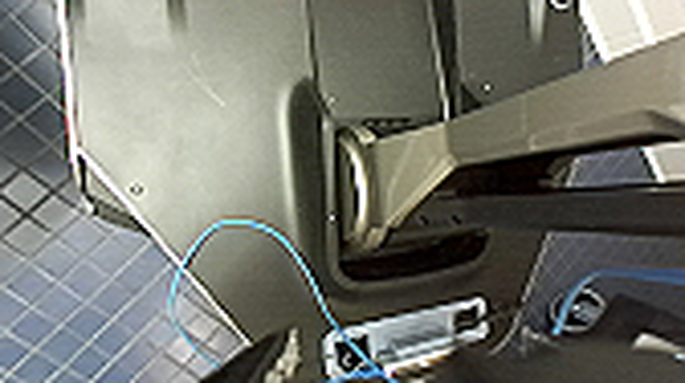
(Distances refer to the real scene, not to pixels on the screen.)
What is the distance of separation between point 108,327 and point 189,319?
128 mm

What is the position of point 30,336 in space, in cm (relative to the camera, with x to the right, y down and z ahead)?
(-48.4, 21.2, 57.1)

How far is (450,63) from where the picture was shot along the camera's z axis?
462 millimetres

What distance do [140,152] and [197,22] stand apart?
0.137m

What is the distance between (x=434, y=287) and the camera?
44.2cm

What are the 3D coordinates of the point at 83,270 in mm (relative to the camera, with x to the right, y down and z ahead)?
(-411, 112, 587)

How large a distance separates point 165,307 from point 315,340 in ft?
1.221

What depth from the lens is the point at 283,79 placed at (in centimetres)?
37.5

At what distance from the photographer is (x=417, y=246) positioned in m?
0.454

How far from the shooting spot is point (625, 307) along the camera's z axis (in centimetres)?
86.4

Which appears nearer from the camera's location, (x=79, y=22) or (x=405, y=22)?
(x=79, y=22)

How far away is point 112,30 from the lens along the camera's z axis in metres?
0.326

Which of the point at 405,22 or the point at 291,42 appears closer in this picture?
the point at 291,42

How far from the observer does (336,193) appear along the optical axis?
364 millimetres

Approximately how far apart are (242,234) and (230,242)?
0.014 meters

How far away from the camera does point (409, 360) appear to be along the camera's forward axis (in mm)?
398

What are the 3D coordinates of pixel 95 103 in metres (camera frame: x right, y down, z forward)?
(-0.214, -0.087, 0.321)

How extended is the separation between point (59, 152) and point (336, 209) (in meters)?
0.475

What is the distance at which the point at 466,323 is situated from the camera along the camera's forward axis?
1.501ft

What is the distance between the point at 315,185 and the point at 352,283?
108 millimetres

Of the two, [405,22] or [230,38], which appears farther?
[405,22]
